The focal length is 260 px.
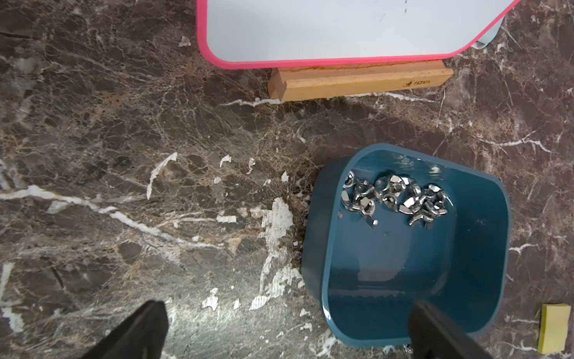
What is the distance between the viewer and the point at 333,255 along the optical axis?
283 mm

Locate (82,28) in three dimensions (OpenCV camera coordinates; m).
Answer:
(-0.155, -0.108, 0.192)

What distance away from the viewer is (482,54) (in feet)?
1.221

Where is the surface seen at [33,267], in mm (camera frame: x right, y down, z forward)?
(-183, 59, 189)

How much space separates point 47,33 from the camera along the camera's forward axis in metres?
0.184

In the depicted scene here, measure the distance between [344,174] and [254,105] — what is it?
0.105 m

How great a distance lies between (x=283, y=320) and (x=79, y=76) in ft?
0.876

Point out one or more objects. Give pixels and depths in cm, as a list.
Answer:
- yellow sponge [554,328]: 46.7 cm
- wooden stand [362,81]: 22.1 cm

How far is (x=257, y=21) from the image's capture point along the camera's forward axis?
0.157 metres

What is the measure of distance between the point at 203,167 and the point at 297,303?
0.160m

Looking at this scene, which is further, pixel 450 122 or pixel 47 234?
pixel 450 122

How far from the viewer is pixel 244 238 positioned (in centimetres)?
24.9

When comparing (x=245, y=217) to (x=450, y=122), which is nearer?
(x=245, y=217)

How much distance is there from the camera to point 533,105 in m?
0.427

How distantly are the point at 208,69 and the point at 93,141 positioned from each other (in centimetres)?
10.5

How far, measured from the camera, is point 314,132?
27.2 centimetres

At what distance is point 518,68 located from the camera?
40.7 centimetres

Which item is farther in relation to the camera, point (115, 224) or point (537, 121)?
point (537, 121)
